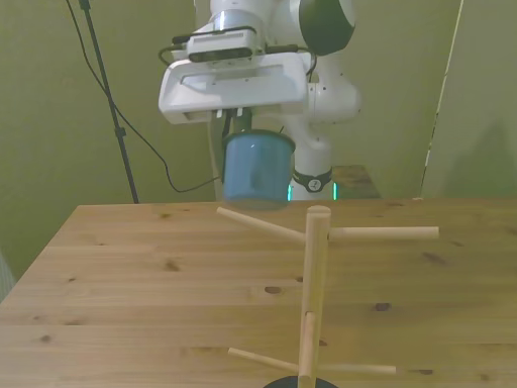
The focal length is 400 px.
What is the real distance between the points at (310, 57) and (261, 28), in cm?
7.6
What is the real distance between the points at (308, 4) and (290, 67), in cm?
11.8
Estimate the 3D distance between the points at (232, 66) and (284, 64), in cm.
6.9
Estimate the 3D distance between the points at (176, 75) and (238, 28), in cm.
10.3
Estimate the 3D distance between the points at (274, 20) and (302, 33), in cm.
5.0
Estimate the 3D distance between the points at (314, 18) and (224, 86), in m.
0.16
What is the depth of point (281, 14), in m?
0.58
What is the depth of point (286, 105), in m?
0.51
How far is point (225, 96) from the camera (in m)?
0.51
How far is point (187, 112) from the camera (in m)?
0.55
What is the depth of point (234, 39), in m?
0.51
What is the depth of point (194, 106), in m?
0.54
